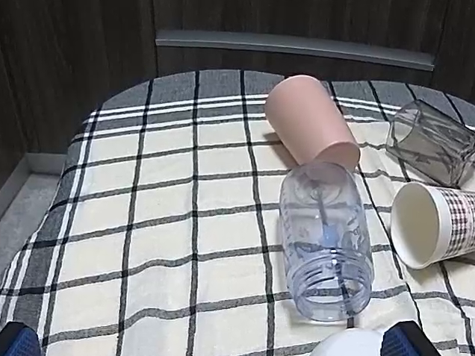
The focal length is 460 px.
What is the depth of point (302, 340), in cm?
32.0
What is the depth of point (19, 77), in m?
1.023
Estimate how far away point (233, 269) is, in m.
0.374
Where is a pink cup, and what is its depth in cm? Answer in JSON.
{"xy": [305, 117], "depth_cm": 44.6}
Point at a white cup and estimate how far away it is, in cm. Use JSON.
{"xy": [433, 222], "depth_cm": 33.7}
